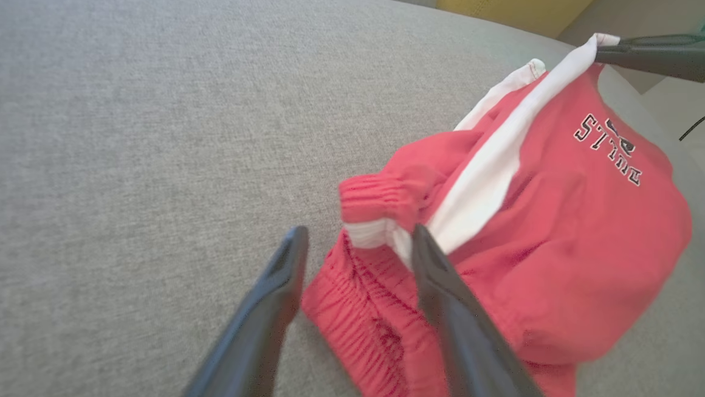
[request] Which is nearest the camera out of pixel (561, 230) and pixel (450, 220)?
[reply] pixel (450, 220)
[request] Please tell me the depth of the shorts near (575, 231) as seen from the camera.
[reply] 14.4 cm
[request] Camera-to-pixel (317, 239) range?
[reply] 12.4 cm
